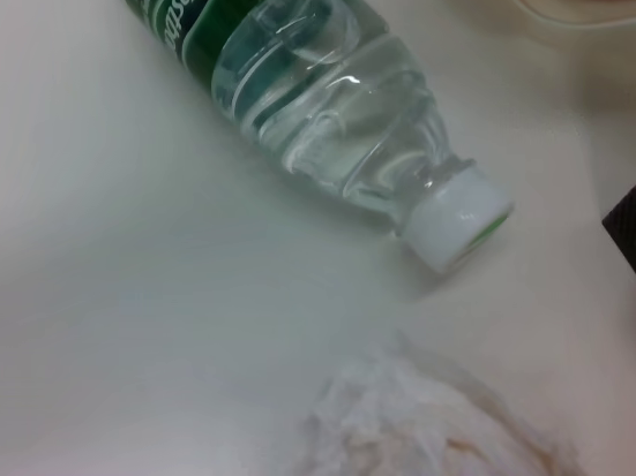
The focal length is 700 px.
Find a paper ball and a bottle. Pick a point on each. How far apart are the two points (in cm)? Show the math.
Paper ball: pixel (417, 418), depth ≈ 21.6 cm
Bottle: pixel (290, 74), depth ≈ 20.9 cm
Difference in the image plane ≈ 11.2 cm
Depth difference = 21.6 − 20.9 = 0.7 cm
Total distance = √(difference in the image plane² + depth difference²) = √(11.2² + 0.7²) = 11.2 cm
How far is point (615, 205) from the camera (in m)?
0.25
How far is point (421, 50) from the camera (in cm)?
28.1
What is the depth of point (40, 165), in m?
0.26
